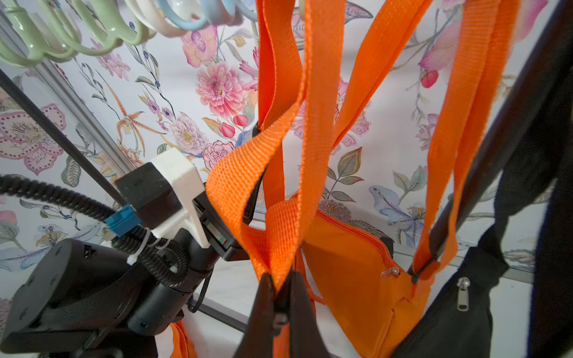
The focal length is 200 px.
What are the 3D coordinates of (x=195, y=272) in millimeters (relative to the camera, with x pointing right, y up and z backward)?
(-83, -93, -196)

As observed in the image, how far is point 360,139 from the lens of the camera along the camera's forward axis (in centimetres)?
36.5

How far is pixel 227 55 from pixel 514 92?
0.364 metres

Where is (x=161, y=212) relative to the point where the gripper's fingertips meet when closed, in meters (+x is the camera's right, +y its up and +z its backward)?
(-0.082, 0.025, -0.042)

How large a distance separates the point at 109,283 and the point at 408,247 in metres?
0.535

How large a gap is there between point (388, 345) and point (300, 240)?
0.885 feet

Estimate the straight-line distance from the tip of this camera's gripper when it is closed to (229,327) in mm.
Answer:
401

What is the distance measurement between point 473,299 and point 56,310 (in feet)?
1.174

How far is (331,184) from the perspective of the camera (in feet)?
1.506

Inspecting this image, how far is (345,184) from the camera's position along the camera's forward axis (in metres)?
0.445

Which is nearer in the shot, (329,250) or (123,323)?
(123,323)

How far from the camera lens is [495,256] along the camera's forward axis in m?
0.186

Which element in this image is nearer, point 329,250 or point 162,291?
point 162,291

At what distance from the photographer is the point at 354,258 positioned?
13.78 inches

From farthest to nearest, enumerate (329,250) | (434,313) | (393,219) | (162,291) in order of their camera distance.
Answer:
(393,219) > (329,250) > (434,313) > (162,291)

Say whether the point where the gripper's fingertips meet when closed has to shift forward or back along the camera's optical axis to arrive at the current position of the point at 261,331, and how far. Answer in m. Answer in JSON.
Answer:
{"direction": "back", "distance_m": 0.033}

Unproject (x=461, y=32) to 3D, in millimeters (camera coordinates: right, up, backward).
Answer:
(96, 68, -105)

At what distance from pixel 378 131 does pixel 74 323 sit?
0.407 metres

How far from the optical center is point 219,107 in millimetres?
432

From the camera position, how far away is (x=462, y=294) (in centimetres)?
20.6

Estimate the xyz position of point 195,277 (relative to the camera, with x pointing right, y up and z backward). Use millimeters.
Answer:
(-83, -97, -198)

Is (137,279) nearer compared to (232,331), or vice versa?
(137,279)

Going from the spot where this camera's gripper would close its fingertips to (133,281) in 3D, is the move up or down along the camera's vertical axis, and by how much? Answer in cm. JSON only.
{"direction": "down", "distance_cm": 3.3}

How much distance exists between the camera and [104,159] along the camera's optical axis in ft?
2.195

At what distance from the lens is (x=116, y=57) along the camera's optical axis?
44.0 centimetres

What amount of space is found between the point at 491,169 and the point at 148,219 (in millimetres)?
226

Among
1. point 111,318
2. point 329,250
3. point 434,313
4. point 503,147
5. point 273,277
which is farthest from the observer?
point 329,250
